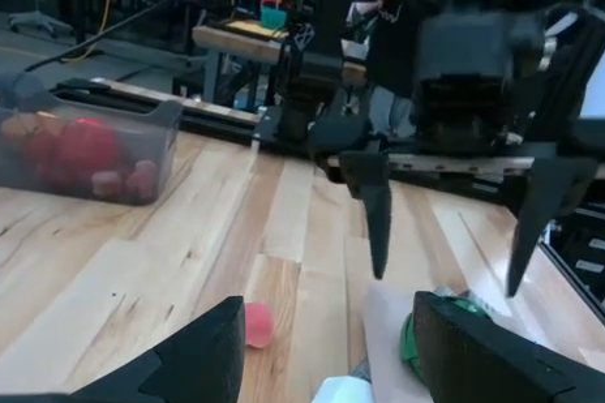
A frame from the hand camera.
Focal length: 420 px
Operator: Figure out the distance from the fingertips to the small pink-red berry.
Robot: About 19.4 centimeters from the small pink-red berry.
